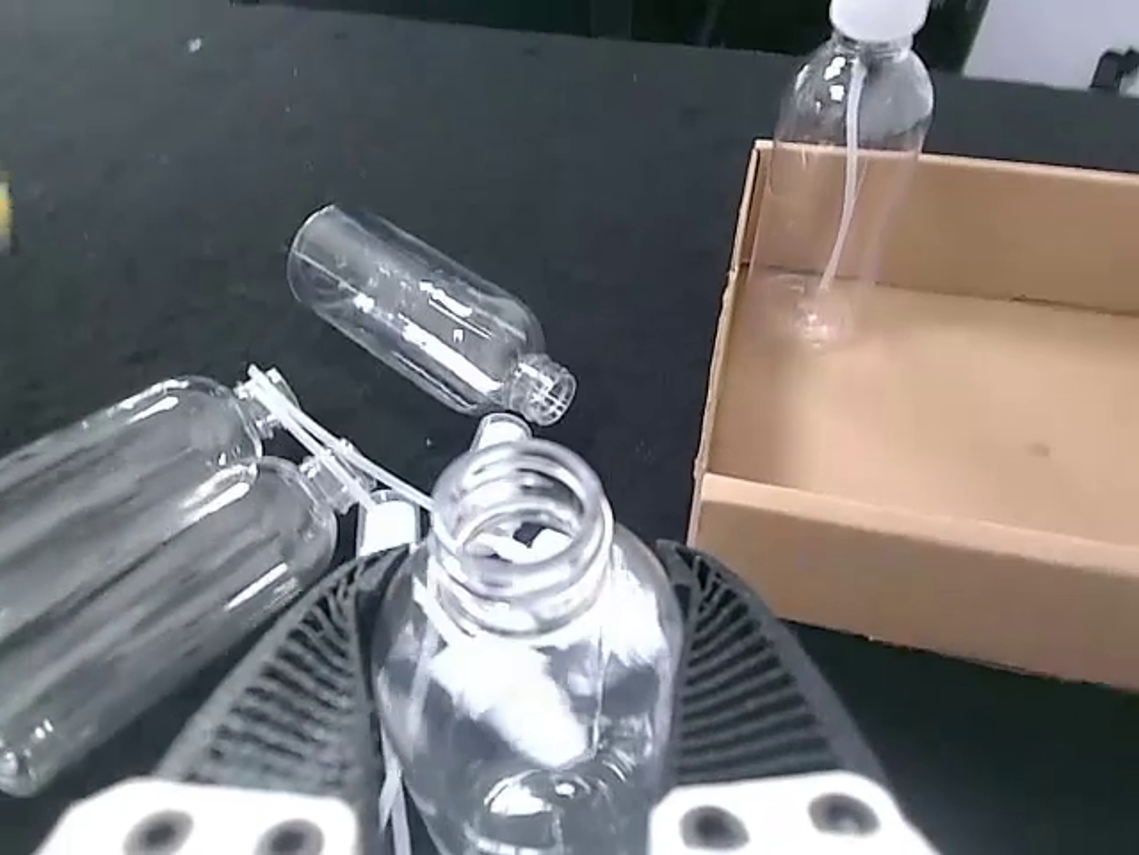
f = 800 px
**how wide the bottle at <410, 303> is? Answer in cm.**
About 3.9cm across.

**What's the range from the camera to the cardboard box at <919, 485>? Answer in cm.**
23.3cm or so.

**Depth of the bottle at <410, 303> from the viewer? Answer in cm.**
Close to 26.0cm.

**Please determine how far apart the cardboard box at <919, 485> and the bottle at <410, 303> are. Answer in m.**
Estimated: 0.164m.

